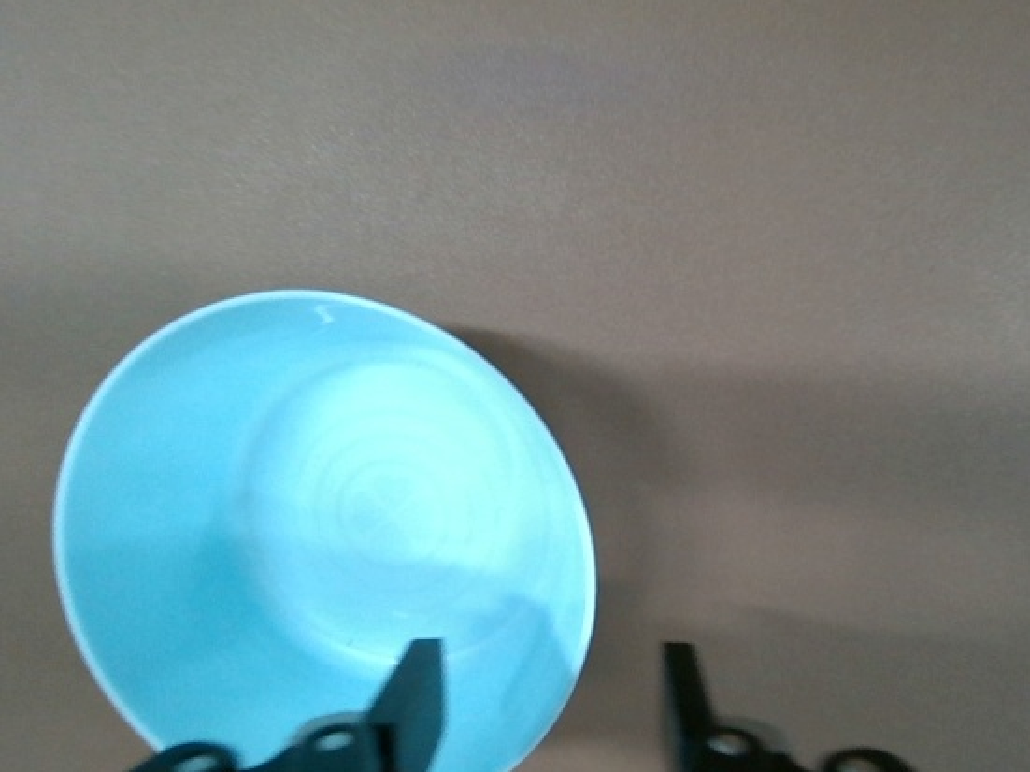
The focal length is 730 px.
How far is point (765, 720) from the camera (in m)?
0.20
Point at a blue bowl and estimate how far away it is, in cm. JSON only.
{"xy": [305, 485], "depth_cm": 19.1}
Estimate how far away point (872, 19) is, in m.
0.17
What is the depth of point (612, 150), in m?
0.18
